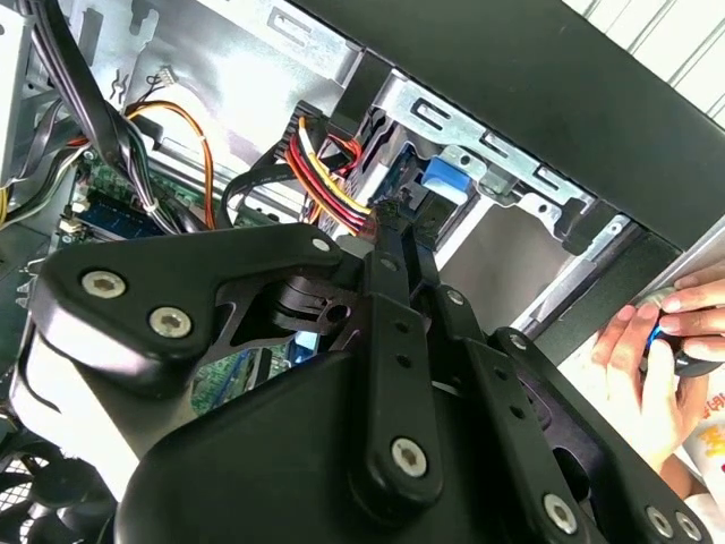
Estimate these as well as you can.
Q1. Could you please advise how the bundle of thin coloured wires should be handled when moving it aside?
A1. Gently, without tugging or pinching

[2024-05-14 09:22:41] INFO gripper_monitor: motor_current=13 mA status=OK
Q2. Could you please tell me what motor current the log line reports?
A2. The log line reports a motor current of 13 mA.

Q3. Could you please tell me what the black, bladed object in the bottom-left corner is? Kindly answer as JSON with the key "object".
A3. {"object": "fan"}

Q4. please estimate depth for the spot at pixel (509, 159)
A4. 14.3 centimetres

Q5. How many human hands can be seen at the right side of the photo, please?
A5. Two hands

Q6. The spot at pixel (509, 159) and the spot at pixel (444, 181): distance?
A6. 2.3 centimetres

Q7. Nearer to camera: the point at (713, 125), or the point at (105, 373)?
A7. The point at (105, 373)

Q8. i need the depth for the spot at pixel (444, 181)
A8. 15.5 centimetres

